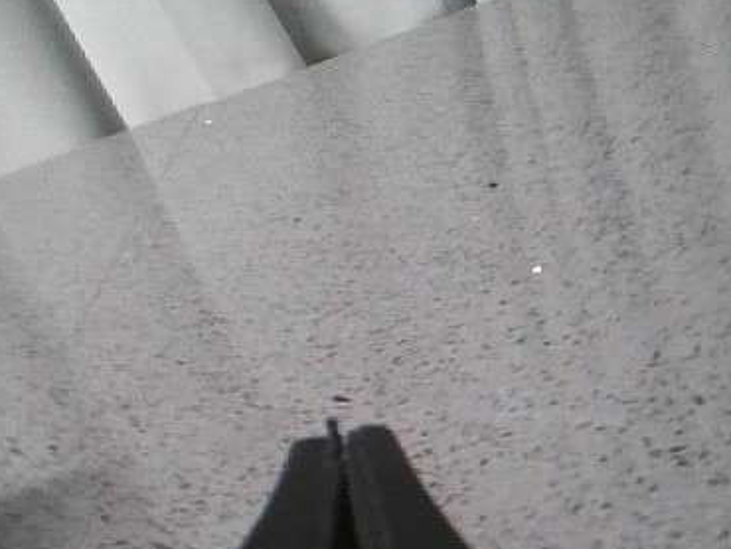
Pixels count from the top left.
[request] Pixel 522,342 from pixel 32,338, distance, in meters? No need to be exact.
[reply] About 0.23 meters, straight-line.
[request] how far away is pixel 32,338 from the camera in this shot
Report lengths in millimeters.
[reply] Looks like 408 millimeters.
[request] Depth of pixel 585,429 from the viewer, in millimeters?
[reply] 235 millimeters or so.
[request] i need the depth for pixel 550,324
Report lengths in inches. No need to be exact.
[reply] The depth is 11 inches.
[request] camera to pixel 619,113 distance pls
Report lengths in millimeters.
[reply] Approximately 378 millimeters.
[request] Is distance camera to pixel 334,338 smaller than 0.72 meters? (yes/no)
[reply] Yes.
